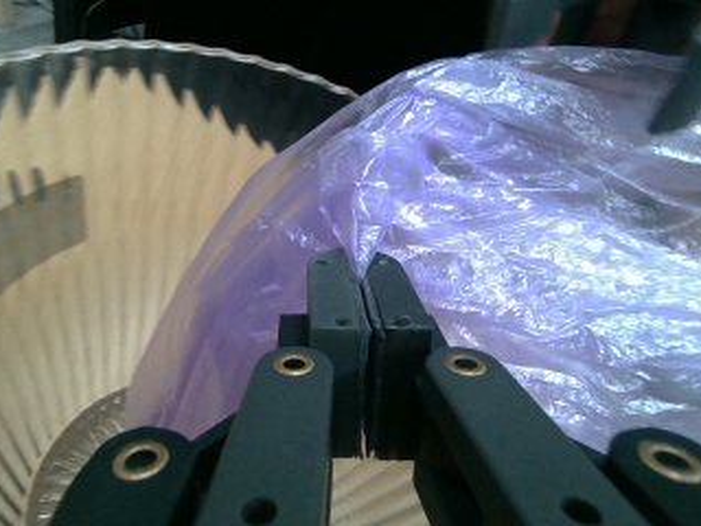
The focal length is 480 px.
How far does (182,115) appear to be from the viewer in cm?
19.5

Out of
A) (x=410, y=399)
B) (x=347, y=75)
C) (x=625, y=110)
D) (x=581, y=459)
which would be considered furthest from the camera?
(x=347, y=75)

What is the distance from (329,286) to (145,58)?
139 millimetres

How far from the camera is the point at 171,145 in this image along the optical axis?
20.1 centimetres

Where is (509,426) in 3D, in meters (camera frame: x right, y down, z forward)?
(0.019, 0.020, 0.059)

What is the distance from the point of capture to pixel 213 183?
0.714ft

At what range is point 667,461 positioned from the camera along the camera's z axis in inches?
2.31

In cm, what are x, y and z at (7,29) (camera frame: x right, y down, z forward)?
(-119.1, -81.2, 154.1)

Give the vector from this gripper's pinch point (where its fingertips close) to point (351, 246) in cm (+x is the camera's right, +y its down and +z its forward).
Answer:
(0.1, -1.1, -0.4)

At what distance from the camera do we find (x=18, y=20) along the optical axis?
159.2 centimetres

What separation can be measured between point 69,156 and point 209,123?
0.058 m

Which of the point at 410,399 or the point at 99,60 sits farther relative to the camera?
the point at 99,60

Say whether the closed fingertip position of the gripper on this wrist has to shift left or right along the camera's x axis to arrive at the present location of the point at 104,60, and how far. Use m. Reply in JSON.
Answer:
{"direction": "left", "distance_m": 0.089}

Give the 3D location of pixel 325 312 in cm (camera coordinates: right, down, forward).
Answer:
(-0.4, 0.8, 8.1)

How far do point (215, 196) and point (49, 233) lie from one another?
73mm

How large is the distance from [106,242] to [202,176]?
5.3 cm

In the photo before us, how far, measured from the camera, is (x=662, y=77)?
181mm

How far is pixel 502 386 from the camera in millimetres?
66

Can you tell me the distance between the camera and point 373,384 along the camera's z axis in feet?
0.269

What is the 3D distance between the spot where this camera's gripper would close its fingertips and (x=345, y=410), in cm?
3.9

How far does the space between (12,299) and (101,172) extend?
62mm

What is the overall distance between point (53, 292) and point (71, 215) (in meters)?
0.035

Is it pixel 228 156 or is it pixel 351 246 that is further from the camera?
pixel 228 156

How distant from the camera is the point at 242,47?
51.47 inches

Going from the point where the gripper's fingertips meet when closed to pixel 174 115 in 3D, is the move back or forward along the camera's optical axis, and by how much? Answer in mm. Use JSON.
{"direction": "forward", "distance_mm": 79}

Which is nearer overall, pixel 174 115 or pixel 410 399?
pixel 410 399

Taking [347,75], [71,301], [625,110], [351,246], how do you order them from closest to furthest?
[351,246], [625,110], [71,301], [347,75]
